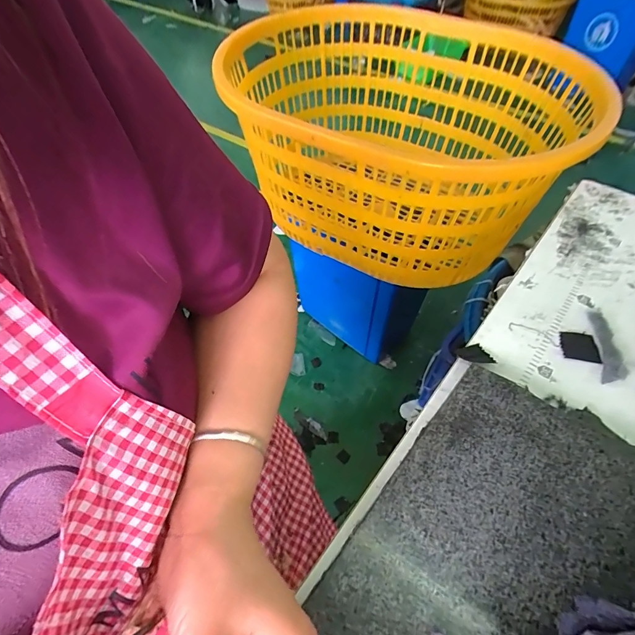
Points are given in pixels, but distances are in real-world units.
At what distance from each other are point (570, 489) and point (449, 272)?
0.459 m

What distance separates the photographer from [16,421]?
6.33 inches

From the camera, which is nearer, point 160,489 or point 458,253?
point 160,489

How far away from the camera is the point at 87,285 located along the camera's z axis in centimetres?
16.4

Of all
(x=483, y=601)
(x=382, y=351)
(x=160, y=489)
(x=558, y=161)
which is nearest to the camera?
(x=160, y=489)

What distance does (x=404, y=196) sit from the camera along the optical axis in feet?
1.765

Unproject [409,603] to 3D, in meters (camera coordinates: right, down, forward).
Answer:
(0.055, 0.171, 0.220)

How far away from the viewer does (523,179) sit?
468 millimetres

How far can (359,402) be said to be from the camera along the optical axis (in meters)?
1.103

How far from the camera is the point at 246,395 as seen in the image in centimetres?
25.1

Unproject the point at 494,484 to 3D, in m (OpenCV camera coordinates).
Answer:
(0.122, 0.116, 0.258)

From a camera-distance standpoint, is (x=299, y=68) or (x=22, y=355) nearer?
(x=22, y=355)

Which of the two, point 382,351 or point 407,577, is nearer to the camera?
point 407,577

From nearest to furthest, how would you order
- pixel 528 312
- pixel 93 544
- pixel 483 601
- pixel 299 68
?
pixel 93 544
pixel 483 601
pixel 528 312
pixel 299 68

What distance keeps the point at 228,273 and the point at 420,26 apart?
2.834 feet

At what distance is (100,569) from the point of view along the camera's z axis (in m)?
0.182

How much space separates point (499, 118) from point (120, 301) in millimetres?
867

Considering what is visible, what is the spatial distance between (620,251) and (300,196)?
46.2 cm

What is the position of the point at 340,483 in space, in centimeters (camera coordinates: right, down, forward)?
(6.0, 44.3, 99.0)

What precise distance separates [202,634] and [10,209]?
0.639ft

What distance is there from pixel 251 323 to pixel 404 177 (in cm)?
32.9

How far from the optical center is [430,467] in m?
0.265

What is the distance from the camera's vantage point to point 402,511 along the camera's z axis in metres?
0.250
